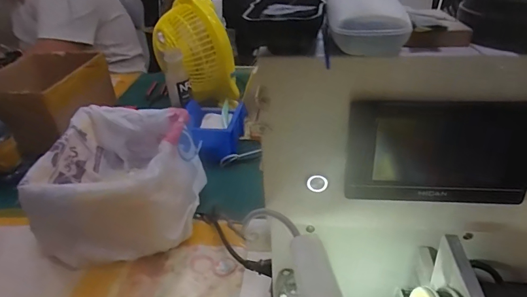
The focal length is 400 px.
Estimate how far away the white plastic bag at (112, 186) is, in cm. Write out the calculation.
Edge pixels: (17, 185), (204, 185)
Actual size ≈ 31.7 cm
Size in pixels = 204 - 17 = 187 px
Depth = focal length · actual size / size in pixels = 400 · 31.7 / 187 = 67.8 cm
